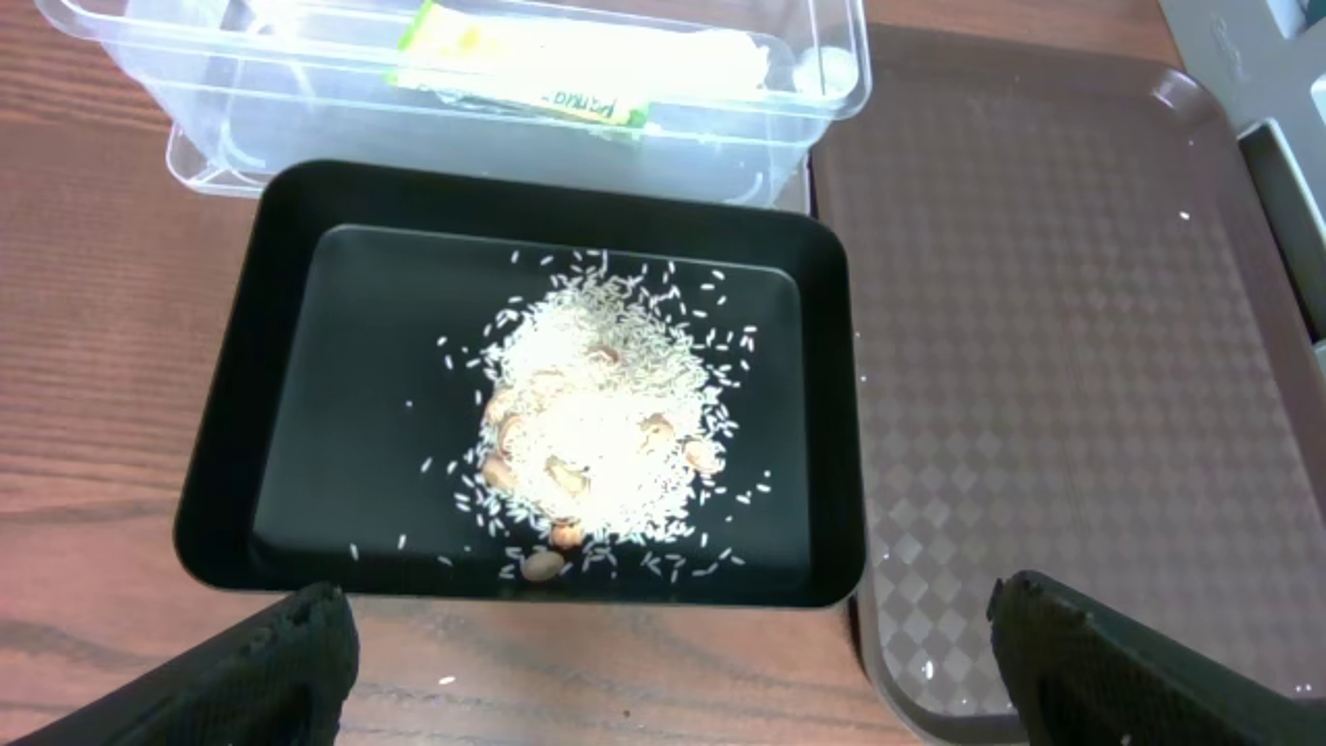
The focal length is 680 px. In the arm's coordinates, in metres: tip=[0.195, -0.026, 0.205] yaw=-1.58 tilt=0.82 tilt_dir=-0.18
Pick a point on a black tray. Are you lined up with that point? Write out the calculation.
Black tray: pixel (394, 251)
Spot straight below the gripper: (575, 617)
Error right in the image: about -0.099 m
Error up in the image: about 0.170 m
Image right, in the arm's axes = (cos(yaw), sin(yaw)) = (cos(-1.58), sin(-1.58)) = (-0.009, -1.000)
Image up, in the arm's axes = (-sin(yaw), cos(yaw)) = (1.000, -0.009)
Move = error right * image right + error up * image up = -0.099 * (-0.009, -1.000) + 0.170 * (1.000, -0.009) = (0.171, 0.097) m
New position = tip + move = (0.195, -0.026) + (0.171, 0.097) = (0.366, 0.071) m
Length of the move = sqrt(0.171^2 + 0.097^2) = 0.197 m
Lined up (within 0.02 m)? 0.197 >= 0.02, so no
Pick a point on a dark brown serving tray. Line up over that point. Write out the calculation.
Dark brown serving tray: pixel (1092, 403)
Spot straight below the gripper: (575, 617)
Error right in the image: about 0.278 m
Error up in the image: about 0.116 m
Image right, in the arm's axes = (cos(yaw), sin(yaw)) = (cos(-1.58), sin(-1.58)) = (-0.009, -1.000)
Image up, in the arm's axes = (-sin(yaw), cos(yaw)) = (1.000, -0.009)
Move = error right * image right + error up * image up = 0.278 * (-0.009, -1.000) + 0.116 * (1.000, -0.009) = (0.113, -0.279) m
New position = tip + move = (0.195, -0.026) + (0.113, -0.279) = (0.308, -0.305) m
Length of the move = sqrt(0.113^2 + (-0.279)^2) = 0.301 m
Already lined up (within 0.02 m)? 0.301 >= 0.02, so no
